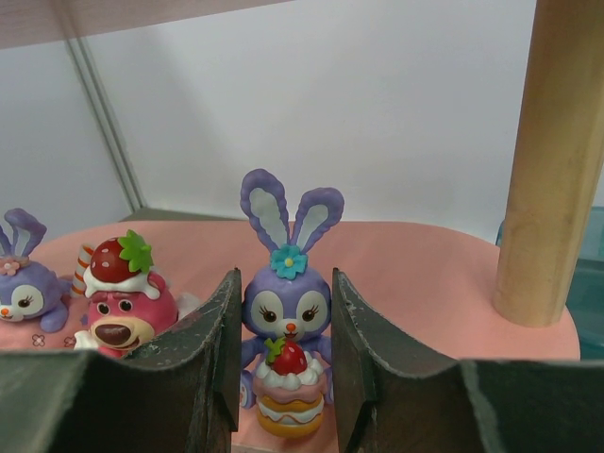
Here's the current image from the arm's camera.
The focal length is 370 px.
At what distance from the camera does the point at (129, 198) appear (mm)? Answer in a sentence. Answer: In camera coordinates, the point at (129, 198) has a depth of 900 mm.
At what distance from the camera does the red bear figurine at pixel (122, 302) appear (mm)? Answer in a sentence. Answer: In camera coordinates, the red bear figurine at pixel (122, 302) has a depth of 146 mm.
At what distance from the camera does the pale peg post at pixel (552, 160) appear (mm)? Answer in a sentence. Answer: In camera coordinates, the pale peg post at pixel (552, 160) has a depth of 136 mm.
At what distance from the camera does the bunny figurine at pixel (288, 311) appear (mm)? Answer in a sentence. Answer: In camera coordinates, the bunny figurine at pixel (288, 311) has a depth of 101 mm.
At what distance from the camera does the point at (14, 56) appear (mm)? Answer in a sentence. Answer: In camera coordinates, the point at (14, 56) has a depth of 658 mm.
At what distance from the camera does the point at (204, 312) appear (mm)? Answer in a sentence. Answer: In camera coordinates, the point at (204, 312) has a depth of 99 mm.
